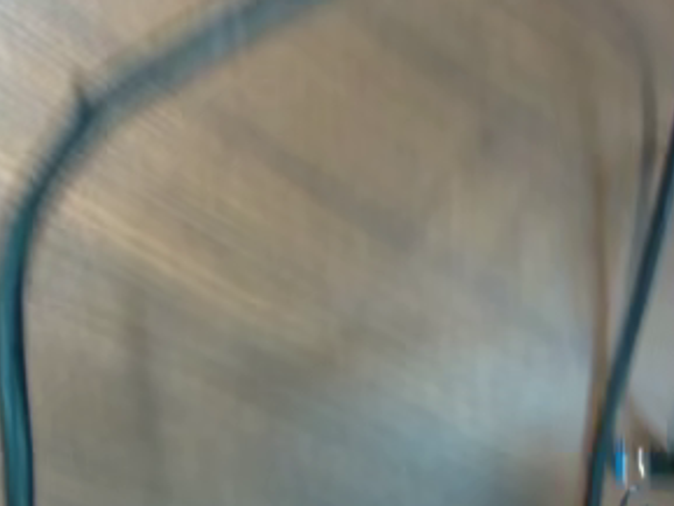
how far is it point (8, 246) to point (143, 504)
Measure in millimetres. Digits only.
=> 92
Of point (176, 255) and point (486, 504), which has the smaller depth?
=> point (176, 255)
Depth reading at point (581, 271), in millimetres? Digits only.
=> 280
